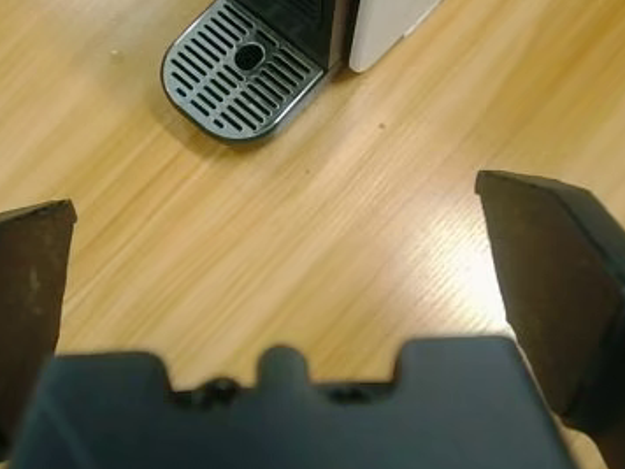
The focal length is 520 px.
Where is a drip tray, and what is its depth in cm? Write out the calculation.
Pixel: (232, 74)
Endpoints: (182, 34), (286, 118)
Apparent span = sqrt((286 - 182)^2 + (118 - 34)^2) = 134 px
Real span ≈ 8.4 cm
Distance = focal length * real span / apparent span = 520 * 8.4 / 134 = 32.6 cm
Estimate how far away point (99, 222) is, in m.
0.321
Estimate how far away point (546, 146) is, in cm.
32.3
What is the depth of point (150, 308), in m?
0.309
